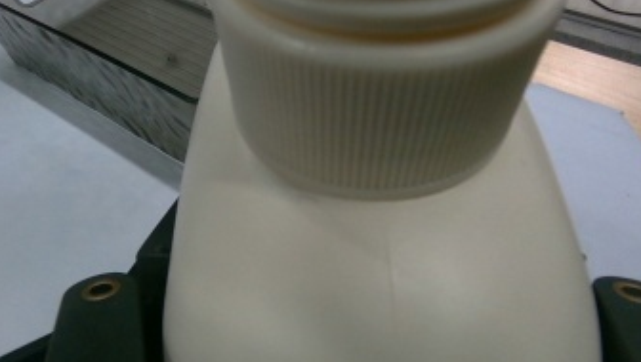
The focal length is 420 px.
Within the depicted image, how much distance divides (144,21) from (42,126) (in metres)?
0.14

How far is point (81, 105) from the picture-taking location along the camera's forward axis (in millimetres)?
314

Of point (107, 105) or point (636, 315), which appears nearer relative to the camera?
point (636, 315)

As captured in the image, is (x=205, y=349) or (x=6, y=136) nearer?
(x=205, y=349)

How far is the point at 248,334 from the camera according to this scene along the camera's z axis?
2.42 inches

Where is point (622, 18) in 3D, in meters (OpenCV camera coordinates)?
(1.022, -0.553, 1.455)

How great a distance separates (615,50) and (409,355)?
1.66 m

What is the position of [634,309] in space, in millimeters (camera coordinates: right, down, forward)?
(53, 22, 73)

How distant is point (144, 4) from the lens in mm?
394

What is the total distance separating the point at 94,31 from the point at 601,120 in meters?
0.42

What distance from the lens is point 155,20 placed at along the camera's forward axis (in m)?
0.38

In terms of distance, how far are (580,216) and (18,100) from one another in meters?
0.41

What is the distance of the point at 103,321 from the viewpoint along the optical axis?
6.5 cm

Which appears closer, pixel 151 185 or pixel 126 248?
pixel 126 248

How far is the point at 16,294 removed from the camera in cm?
22.5

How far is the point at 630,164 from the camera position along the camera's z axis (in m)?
0.28

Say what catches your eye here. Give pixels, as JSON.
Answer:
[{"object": "cream-white bottle", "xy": [374, 301]}, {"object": "grey basket", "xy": [86, 44]}]

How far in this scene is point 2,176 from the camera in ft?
0.90
